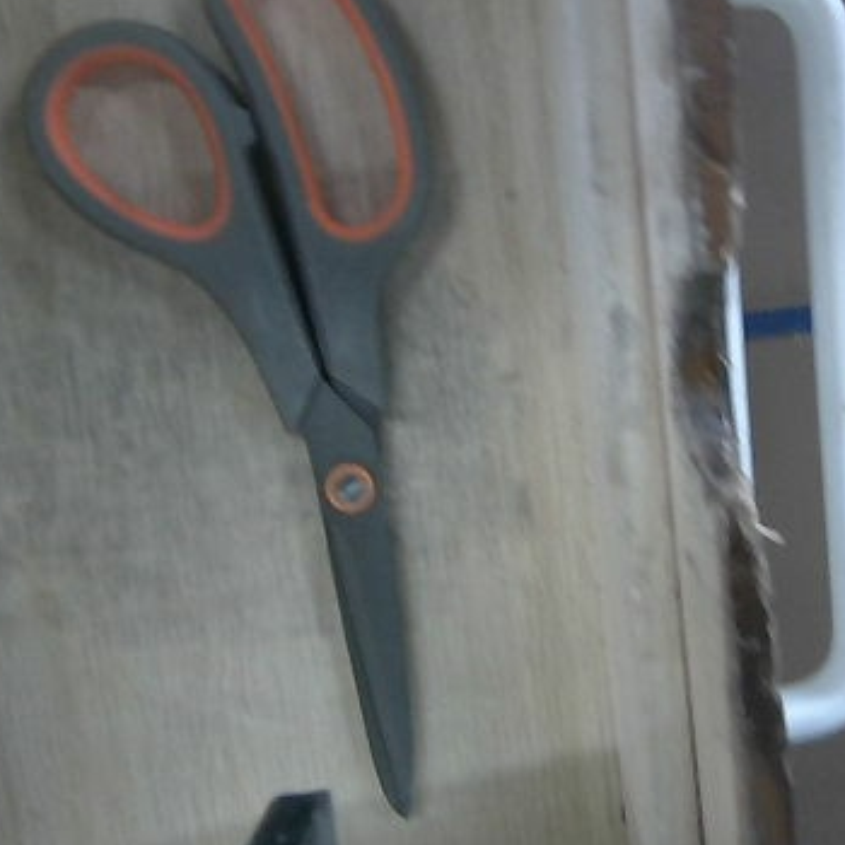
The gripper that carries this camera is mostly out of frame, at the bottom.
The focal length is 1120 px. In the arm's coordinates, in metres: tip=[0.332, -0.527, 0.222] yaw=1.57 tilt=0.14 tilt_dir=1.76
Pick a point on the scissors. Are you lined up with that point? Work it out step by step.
Scissors: pixel (295, 271)
Where the gripper would land: (577, 617)
Error right in the picture ≈ -0.061 m
Error up in the picture ≈ 0.082 m
Picture right, in the arm's axes = (cos(yaw), sin(yaw)) = (cos(1.57), sin(1.57)) = (0.001, 1.000)
Picture up, in the arm's axes = (-sin(yaw), cos(yaw)) = (-1.000, 0.001)
Move = error right × picture right + error up × picture up = -0.061 × (0.001, 1.000) + 0.082 × (-1.000, 0.001) = (-0.082, -0.061) m
Goal = tip + move = (0.332, -0.527) + (-0.082, -0.061) = (0.250, -0.588) m
Distance to move = √((-0.082)² + (-0.061)²) = 0.102 m
Lined up (within 0.02 m)? 0.102 ≥ 0.02, so no
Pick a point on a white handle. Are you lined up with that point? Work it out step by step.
White handle: pixel (826, 701)
Where the gripper would land: (577, 617)
Error right in the picture ≈ 0.051 m
Error up in the picture ≈ -0.014 m
Picture right, in the arm's axes = (cos(yaw), sin(yaw)) = (cos(1.57), sin(1.57)) = (0.001, 1.000)
Picture up, in the arm's axes = (-sin(yaw), cos(yaw)) = (-1.000, 0.001)
Move = error right × picture right + error up × picture up = 0.051 × (0.001, 1.000) + (-0.014) × (-1.000, 0.001) = (0.014, 0.051) m
Goal = tip + move = (0.332, -0.527) + (0.014, 0.051) = (0.346, -0.476) m
Distance to move = √(0.014² + 0.051²) = 0.053 m
Lined up (within 0.02 m)? 0.053 ≥ 0.02, so no
